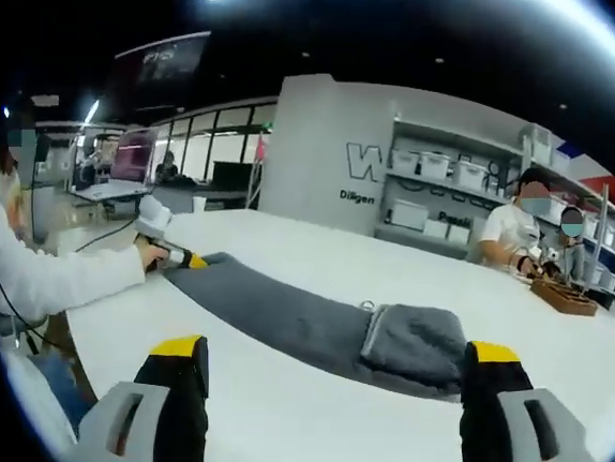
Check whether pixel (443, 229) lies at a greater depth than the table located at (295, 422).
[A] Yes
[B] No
A
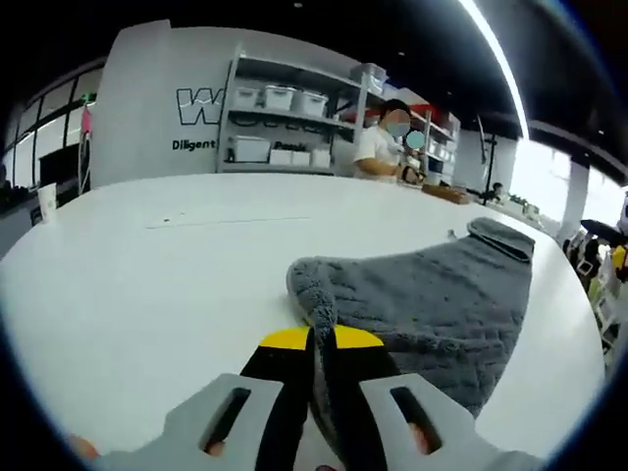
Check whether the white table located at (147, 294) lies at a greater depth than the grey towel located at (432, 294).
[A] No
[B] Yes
A
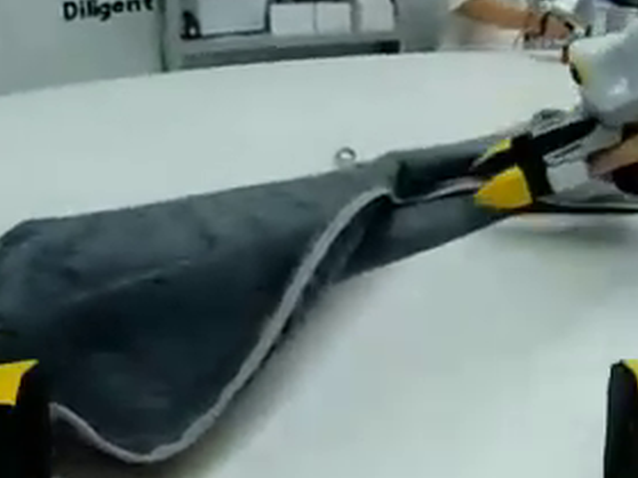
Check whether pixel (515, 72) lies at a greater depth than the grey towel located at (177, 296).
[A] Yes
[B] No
A
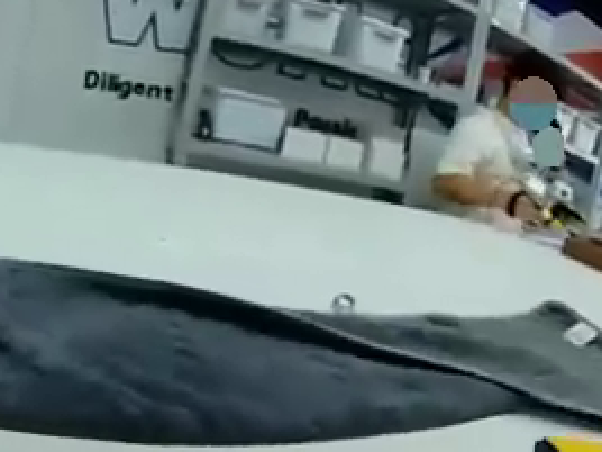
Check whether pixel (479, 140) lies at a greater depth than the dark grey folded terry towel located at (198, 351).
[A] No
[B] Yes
B
